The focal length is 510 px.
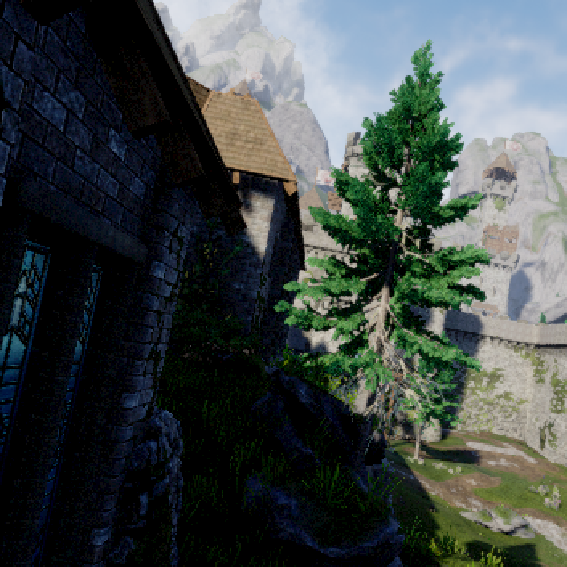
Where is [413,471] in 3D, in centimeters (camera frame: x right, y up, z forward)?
(988, -1418, 3671)

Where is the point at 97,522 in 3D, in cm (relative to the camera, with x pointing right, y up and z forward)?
(-197, -262, 584)

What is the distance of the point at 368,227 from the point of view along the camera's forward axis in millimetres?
11176

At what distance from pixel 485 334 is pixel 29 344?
223 feet

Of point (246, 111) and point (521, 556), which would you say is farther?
point (521, 556)

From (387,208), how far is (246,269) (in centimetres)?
608

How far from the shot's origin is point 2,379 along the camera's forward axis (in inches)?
163

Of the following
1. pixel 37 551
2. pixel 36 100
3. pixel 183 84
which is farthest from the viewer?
pixel 183 84

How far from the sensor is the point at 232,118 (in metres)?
18.4

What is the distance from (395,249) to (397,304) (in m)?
1.32

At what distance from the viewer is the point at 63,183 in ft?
14.2

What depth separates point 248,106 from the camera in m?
18.9

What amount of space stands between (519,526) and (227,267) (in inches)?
937

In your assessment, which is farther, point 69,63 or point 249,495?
point 249,495

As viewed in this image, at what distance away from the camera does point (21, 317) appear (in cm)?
427

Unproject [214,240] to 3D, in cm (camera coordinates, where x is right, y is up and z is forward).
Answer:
(-198, 129, 1665)

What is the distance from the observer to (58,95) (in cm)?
407

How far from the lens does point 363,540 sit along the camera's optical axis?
7783 millimetres

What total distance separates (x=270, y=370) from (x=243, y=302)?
18.1 ft

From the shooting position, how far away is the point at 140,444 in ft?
21.3

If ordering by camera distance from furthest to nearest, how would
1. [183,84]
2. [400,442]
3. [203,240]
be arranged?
[400,442] → [203,240] → [183,84]

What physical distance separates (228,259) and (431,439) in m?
46.7
